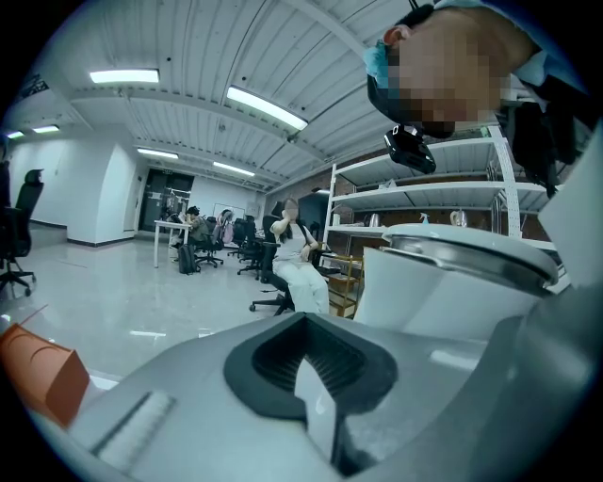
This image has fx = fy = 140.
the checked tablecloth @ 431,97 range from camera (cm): not found
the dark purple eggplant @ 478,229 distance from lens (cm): can't see any dark purple eggplant
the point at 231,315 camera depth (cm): 112
